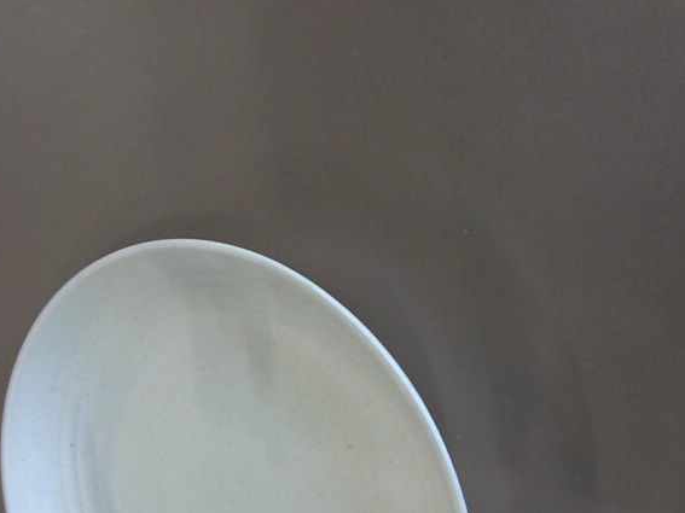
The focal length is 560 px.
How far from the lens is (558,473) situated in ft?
0.562

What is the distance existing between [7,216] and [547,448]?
0.257m

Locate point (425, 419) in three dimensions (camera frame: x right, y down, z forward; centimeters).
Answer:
(2.7, 5.3, 17.8)

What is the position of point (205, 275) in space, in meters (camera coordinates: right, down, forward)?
(-0.051, 0.007, 0.208)

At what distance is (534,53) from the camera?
166 mm

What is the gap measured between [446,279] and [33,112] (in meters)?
0.203

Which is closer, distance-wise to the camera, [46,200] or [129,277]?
[129,277]

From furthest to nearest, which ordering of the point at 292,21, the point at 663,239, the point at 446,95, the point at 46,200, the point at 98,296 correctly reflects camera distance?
1. the point at 46,200
2. the point at 98,296
3. the point at 292,21
4. the point at 446,95
5. the point at 663,239

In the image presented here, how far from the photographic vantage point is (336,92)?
0.194m

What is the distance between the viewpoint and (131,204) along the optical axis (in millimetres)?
236

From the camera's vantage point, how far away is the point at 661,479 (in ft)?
0.523

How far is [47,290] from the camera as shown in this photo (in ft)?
0.862

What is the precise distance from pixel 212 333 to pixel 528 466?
123mm

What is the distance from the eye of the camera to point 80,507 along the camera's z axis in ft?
0.814

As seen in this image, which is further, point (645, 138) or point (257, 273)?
point (257, 273)

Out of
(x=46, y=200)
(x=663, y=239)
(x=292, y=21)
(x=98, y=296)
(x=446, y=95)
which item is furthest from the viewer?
(x=46, y=200)

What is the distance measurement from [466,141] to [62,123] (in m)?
0.180

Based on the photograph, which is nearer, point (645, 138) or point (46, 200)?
point (645, 138)

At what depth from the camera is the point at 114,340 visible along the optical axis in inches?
9.12

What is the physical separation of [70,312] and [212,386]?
0.217 feet

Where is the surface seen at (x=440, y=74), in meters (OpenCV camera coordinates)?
(0.031, -0.058, 0.178)

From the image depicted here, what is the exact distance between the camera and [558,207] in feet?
0.546
